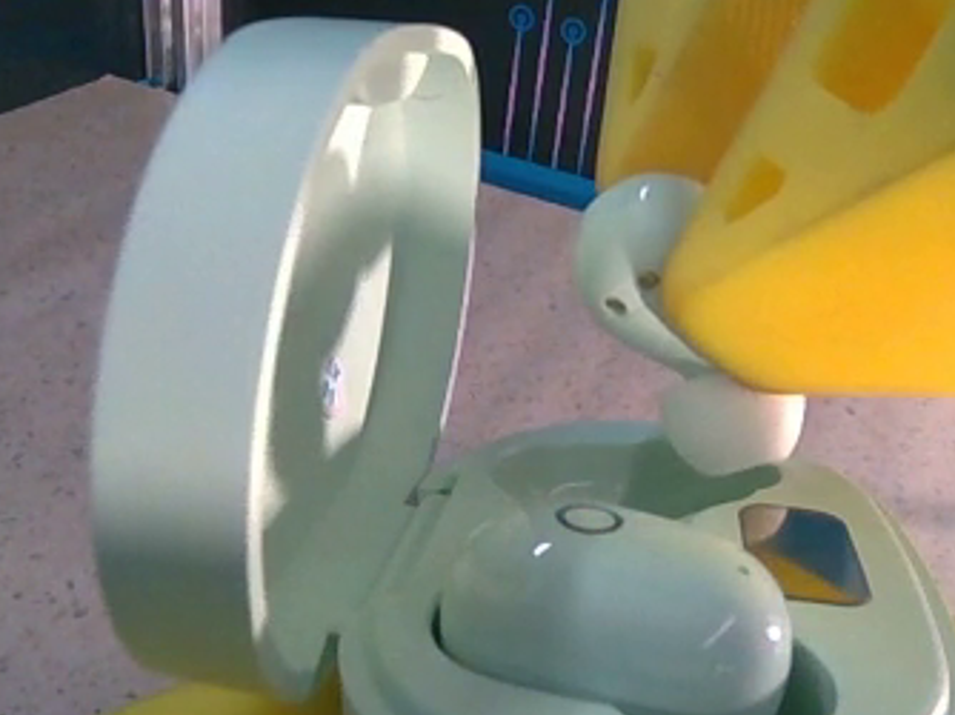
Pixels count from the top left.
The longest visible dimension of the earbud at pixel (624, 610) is 2.0 cm.
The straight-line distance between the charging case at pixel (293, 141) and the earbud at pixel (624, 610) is 3.0 cm.
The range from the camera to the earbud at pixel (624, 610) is 6.1 cm.
